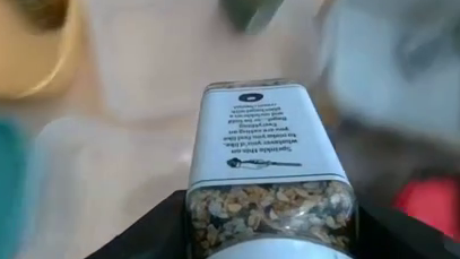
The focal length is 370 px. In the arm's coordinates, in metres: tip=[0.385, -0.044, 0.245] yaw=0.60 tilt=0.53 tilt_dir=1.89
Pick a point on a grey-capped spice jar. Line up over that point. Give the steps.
Grey-capped spice jar: pixel (269, 175)
Where the gripper would land: (261, 210)
Offset right in the picture ≈ -0.002 m
Offset up in the picture ≈ 0.008 m
Picture right, in the arm's axes = (cos(yaw), sin(yaw)) = (cos(0.60), sin(0.60)) = (0.825, 0.565)
Picture up, in the arm's axes = (-sin(yaw), cos(yaw)) = (-0.565, 0.825)
Move = offset right · picture right + offset up · picture up = -0.002 · (0.825, 0.565) + 0.008 · (-0.565, 0.825) = (-0.006, 0.005) m
New position = tip + move = (0.385, -0.044) + (-0.006, 0.005) = (0.379, -0.039) m
Distance to move = √((-0.006)² + 0.005²) = 0.008 m
Already lined up (within 0.02 m)? 0.008 < 0.02, so yes
